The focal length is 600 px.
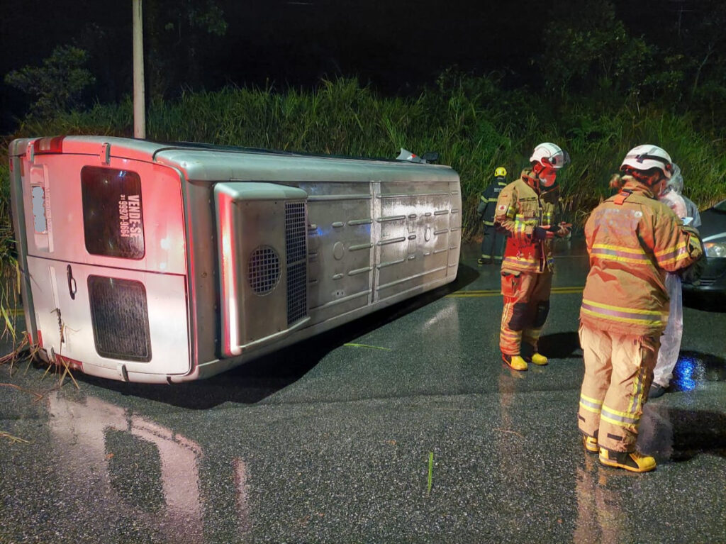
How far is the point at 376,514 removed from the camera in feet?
9.98

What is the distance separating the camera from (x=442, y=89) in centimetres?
1900

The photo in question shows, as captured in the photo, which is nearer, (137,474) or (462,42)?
(137,474)

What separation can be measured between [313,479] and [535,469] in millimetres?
1304

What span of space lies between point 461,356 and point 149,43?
14.9 metres

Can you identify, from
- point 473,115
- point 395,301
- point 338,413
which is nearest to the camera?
point 338,413

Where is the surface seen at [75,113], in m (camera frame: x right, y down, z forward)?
(-7.17, -3.94, 14.86)

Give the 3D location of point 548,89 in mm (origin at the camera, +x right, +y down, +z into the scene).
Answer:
(6527, -6414, 20969)

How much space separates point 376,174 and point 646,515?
3.93m

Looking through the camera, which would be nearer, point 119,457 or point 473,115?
point 119,457

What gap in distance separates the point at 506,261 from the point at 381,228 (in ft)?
5.02

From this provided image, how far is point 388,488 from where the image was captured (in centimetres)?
329

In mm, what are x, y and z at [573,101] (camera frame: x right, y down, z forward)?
(6976, -5670, 19766)

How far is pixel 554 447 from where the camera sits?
149 inches

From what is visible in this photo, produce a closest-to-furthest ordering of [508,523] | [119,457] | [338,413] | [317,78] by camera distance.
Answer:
[508,523], [119,457], [338,413], [317,78]

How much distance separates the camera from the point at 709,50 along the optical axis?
2194 centimetres

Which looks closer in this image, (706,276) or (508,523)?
(508,523)

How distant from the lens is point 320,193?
5.14m

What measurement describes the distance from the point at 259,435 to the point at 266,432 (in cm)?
7

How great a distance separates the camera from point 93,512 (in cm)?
304

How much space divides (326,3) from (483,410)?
21.2 metres

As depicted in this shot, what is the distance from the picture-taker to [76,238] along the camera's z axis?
4.33 meters

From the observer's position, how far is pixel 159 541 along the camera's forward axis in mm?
2807
